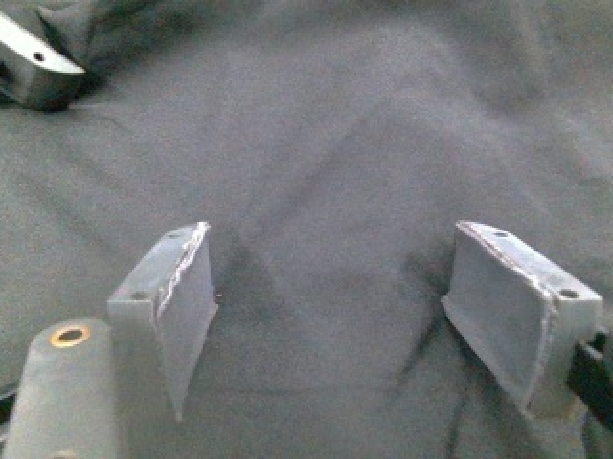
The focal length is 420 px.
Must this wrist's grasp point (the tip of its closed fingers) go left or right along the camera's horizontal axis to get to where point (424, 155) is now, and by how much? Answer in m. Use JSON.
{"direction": "right", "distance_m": 0.036}

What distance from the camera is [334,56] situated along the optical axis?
6.33 inches

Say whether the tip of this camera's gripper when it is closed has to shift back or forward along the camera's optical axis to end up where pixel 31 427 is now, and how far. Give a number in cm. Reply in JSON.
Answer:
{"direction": "back", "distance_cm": 6.5}

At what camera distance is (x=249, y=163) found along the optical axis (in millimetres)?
146

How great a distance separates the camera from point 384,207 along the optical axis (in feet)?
0.462

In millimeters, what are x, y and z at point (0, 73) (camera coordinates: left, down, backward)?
(85, -44, -112)

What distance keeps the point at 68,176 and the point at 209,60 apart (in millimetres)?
67

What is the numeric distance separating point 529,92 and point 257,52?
106 mm

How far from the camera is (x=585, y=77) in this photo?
164 millimetres

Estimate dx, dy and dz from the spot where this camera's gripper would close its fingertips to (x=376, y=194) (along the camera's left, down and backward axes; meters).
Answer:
(-0.018, -0.021, -0.030)

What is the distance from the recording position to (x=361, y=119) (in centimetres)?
15.2

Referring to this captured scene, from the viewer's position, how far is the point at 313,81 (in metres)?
0.158

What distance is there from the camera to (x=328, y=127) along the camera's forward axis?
0.496 feet

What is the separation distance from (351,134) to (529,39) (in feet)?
0.275

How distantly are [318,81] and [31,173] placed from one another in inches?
4.09

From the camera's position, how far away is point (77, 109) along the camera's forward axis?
5.89 inches

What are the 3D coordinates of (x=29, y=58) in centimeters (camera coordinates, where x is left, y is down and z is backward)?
(7.4, -4.6, -10.8)

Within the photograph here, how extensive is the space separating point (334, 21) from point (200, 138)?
0.228ft

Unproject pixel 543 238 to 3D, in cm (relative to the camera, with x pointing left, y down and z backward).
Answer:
(-7.1, 0.3, -12.7)

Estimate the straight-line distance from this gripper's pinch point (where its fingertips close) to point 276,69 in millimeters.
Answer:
86

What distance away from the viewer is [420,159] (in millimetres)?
148

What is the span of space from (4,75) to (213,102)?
0.211 ft
